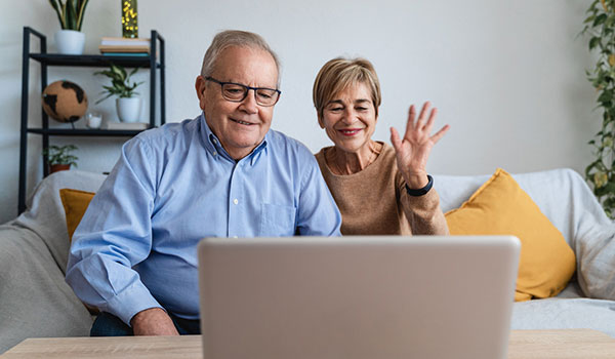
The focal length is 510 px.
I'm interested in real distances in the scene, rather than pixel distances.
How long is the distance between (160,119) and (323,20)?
0.99 metres

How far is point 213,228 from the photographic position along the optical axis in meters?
1.36

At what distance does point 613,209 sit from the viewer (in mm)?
2684

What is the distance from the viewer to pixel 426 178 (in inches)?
57.8

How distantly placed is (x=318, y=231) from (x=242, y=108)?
16.2 inches

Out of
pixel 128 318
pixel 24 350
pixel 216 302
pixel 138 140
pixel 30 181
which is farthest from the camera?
pixel 30 181

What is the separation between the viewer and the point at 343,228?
1655mm

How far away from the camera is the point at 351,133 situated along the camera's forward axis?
1594mm

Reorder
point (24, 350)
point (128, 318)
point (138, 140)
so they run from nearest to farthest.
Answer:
1. point (24, 350)
2. point (128, 318)
3. point (138, 140)

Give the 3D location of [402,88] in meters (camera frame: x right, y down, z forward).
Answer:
(0.50, -0.48, 2.68)

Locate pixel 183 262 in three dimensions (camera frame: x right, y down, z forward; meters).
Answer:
(-0.33, 0.22, 1.34)

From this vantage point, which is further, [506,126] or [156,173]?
[506,126]

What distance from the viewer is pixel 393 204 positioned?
1.63 m

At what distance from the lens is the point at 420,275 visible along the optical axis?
540 mm

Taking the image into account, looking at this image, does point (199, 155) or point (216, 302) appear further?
point (199, 155)

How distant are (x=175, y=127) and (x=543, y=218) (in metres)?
1.46

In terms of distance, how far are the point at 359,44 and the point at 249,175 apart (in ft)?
4.83

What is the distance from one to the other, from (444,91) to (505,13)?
0.53 m

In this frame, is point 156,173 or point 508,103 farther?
point 508,103

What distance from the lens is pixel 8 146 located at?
261cm

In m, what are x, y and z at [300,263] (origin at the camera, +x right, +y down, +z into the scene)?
(-0.01, 0.09, 0.54)

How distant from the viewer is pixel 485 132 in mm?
2723

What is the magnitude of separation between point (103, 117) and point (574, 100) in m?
2.51
